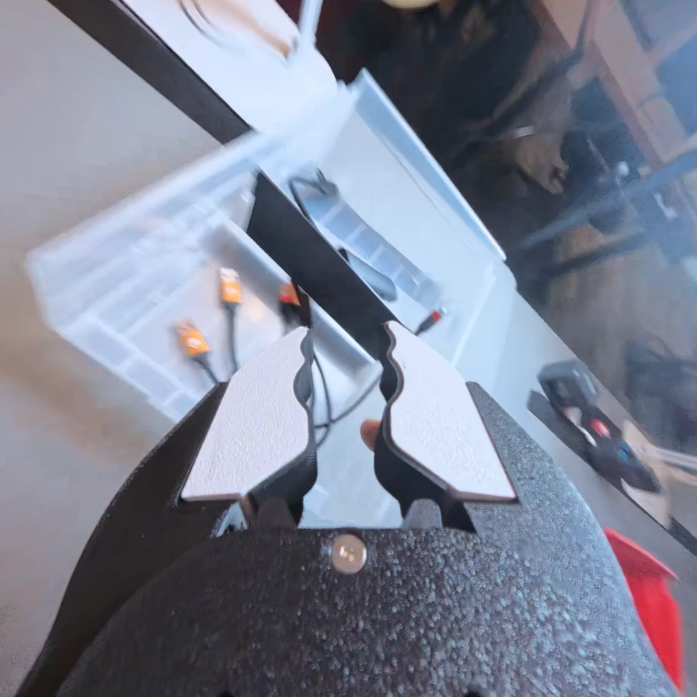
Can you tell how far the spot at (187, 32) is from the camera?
Depth: 283 mm.
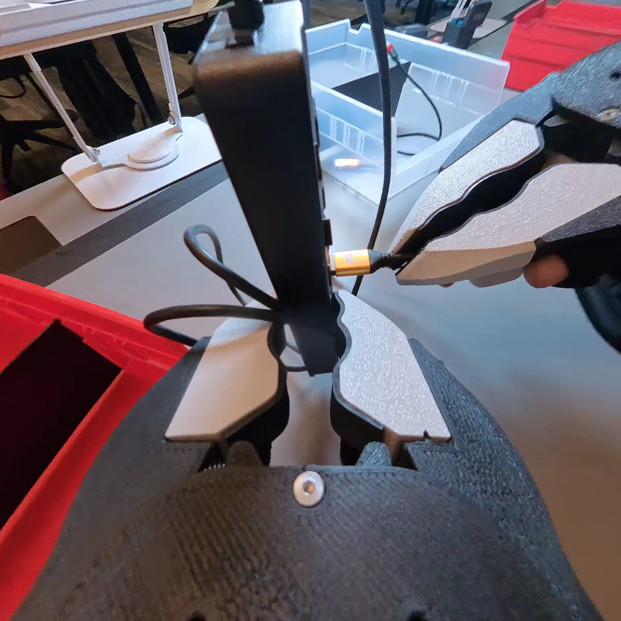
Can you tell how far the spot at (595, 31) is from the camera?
Depth: 433 mm.
